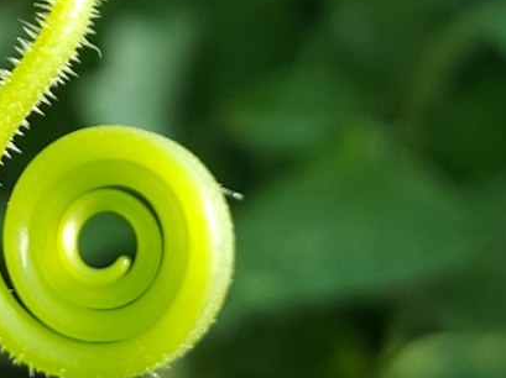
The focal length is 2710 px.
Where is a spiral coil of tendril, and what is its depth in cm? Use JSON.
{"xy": [115, 290], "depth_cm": 10.1}
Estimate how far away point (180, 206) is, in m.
0.101
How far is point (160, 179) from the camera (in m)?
0.101
